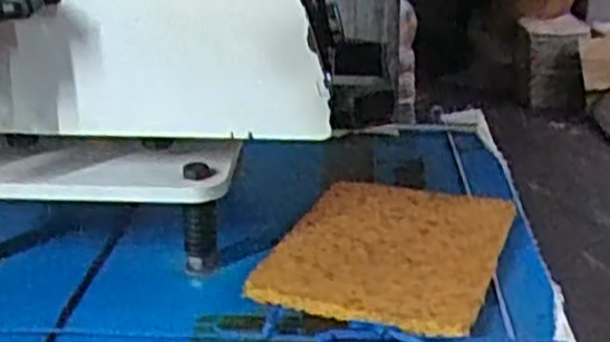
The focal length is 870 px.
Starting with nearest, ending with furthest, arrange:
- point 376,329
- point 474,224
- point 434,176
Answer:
1. point 376,329
2. point 474,224
3. point 434,176

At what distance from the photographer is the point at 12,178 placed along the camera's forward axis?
537 millimetres

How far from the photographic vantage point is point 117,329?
501 millimetres

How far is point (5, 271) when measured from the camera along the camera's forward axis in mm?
558

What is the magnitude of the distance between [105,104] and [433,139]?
34.6 cm

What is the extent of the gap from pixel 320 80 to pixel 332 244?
123mm

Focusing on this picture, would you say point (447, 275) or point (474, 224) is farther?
point (474, 224)

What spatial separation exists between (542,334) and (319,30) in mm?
233

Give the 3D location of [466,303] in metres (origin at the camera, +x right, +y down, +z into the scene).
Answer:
(0.096, 0.079, 0.519)

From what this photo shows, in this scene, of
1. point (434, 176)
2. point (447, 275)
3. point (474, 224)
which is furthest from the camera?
point (434, 176)

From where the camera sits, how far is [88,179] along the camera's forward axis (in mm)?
542

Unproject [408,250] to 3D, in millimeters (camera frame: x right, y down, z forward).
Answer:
(69, 52, 577)

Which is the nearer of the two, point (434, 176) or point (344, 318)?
point (344, 318)

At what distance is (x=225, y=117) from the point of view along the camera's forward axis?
1.700ft

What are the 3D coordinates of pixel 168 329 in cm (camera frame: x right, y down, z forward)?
(-7.9, 9.1, 50.4)

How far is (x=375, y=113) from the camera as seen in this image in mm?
543

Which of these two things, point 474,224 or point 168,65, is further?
point 474,224

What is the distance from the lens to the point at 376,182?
668 mm

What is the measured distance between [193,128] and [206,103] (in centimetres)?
2.1

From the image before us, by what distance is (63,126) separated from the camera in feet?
1.77

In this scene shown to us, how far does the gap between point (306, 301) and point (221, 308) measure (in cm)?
5.2

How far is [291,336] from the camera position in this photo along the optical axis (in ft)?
1.62

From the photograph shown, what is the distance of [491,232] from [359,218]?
9.2 centimetres
